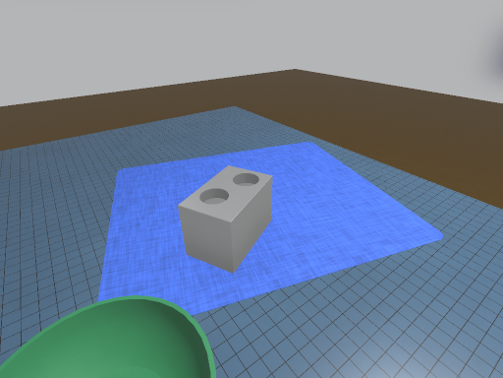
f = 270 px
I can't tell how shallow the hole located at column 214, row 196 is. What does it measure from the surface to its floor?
1.1 centimetres
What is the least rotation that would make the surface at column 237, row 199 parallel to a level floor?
0°
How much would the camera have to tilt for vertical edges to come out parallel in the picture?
32°
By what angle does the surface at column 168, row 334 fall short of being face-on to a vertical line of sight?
55°
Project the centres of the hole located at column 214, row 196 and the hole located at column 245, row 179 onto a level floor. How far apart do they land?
4.4 centimetres
